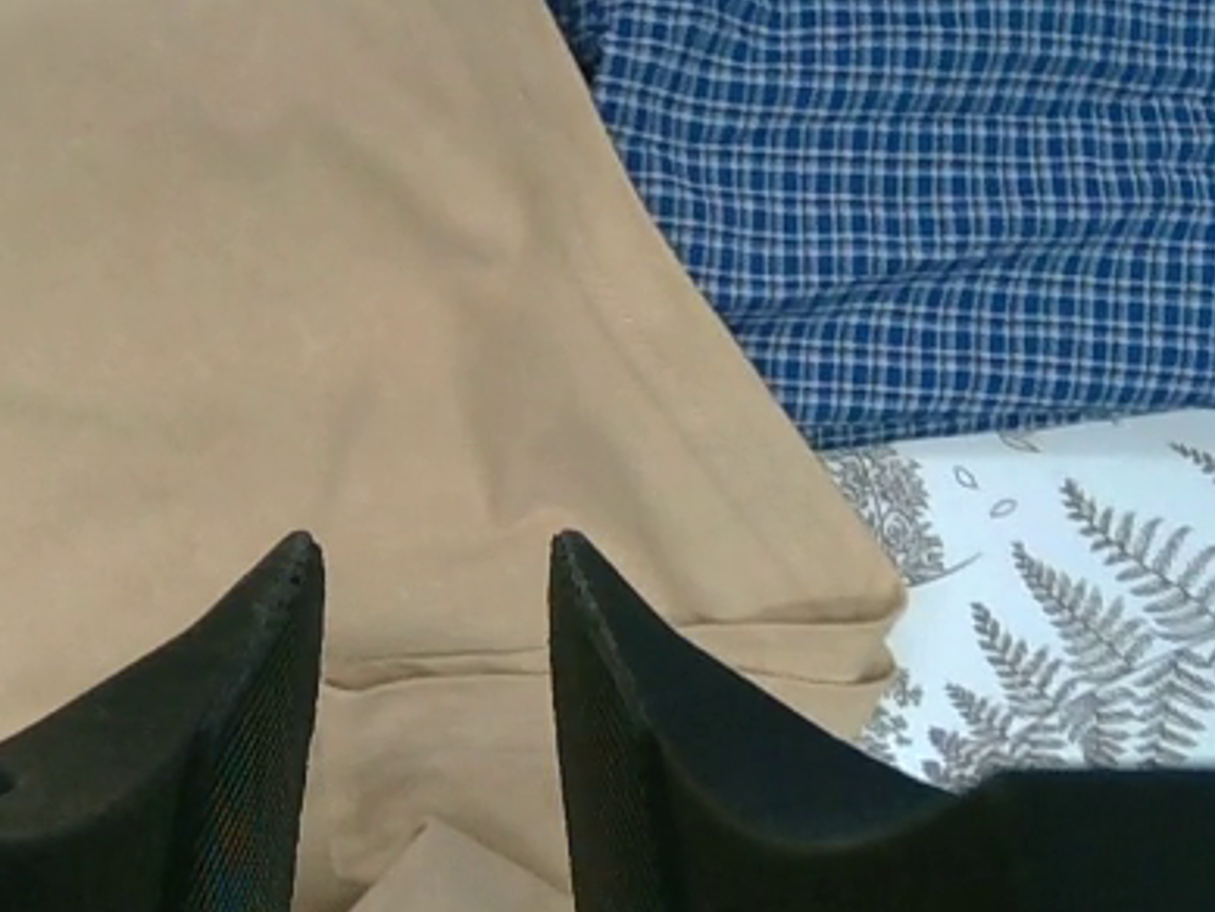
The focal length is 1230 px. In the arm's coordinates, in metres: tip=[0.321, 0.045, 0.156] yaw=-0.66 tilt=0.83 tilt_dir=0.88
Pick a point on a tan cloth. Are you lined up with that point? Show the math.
Tan cloth: at (45, 170)
Where the gripper would land if lowered vertically: (422, 458)
Error right in the image ~ -0.088 m
Error up in the image ~ 0.067 m
Image right, in the arm's axes = (cos(yaw), sin(yaw)) = (cos(-0.66), sin(-0.66)) = (0.790, -0.613)
Image up, in the arm's axes = (-sin(yaw), cos(yaw)) = (0.613, 0.790)
Move = error right * image right + error up * image up = -0.088 * (0.790, -0.613) + 0.067 * (0.613, 0.790) = (-0.028, 0.107) m
Goal = tip + move = (0.321, 0.045) + (-0.028, 0.107) = (0.293, 0.152) m
Length of the move = sqrt((-0.028)**2 + 0.107**2) = 0.111 m
Lined up (within 0.02 m)? 0.111 >= 0.02, so no
